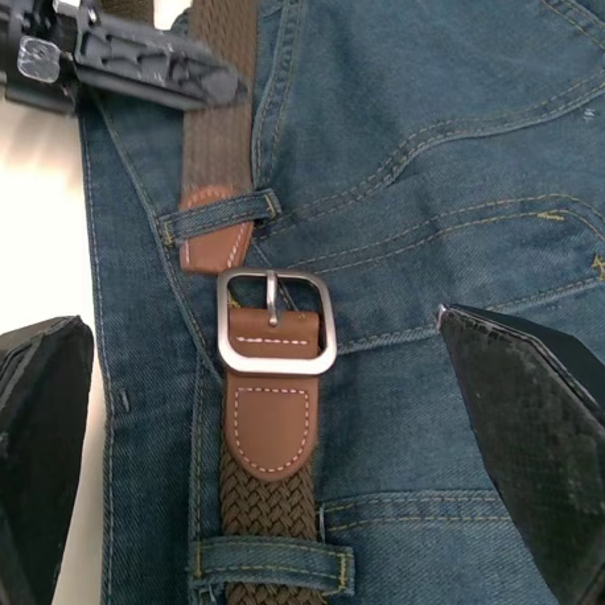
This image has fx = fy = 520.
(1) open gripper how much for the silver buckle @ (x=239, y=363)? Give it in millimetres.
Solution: The span of the silver buckle @ (x=239, y=363) from edge to edge is 37 mm.
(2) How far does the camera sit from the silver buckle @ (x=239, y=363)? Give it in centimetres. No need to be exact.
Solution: Seen from the camera, the silver buckle @ (x=239, y=363) lies at a depth of 16 cm.
